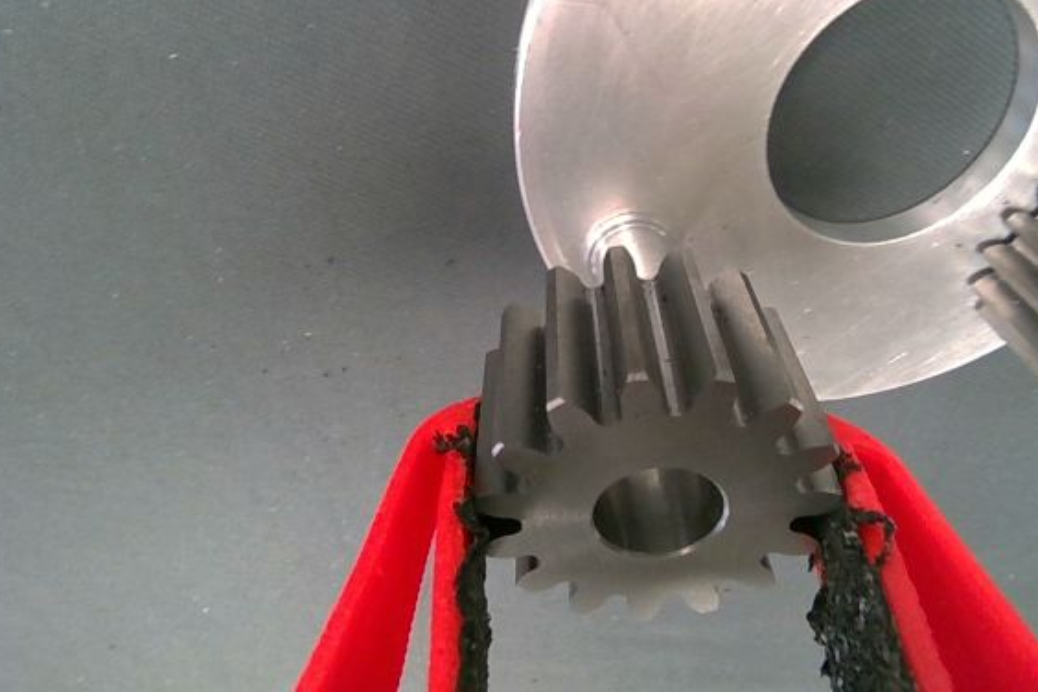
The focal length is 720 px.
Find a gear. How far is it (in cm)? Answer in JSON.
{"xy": [656, 442], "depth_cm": 7.6}
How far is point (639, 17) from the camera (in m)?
0.116
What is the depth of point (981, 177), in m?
0.145
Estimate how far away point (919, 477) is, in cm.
20.3
